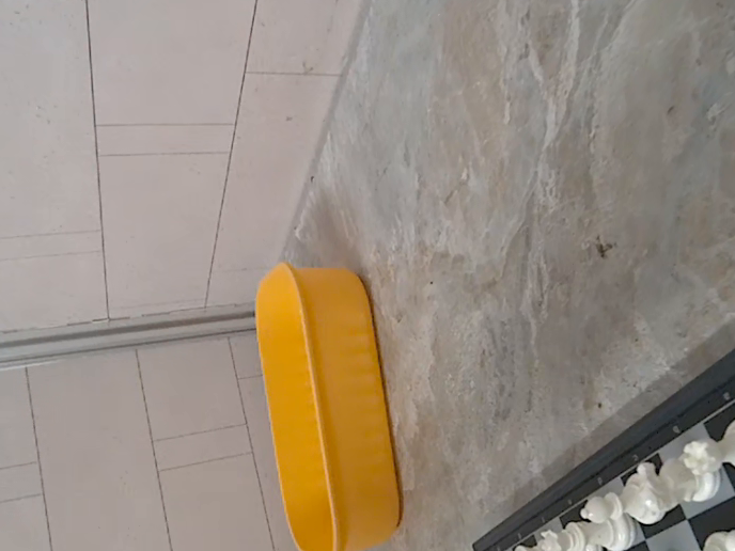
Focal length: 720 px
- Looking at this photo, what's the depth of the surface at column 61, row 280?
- 828 mm
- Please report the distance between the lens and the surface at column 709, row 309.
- 289 mm
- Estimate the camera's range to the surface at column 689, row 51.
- 295 mm
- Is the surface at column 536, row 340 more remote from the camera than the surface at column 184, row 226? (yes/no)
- no
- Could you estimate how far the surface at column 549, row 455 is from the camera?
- 391 mm
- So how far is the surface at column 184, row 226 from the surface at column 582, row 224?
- 546 mm
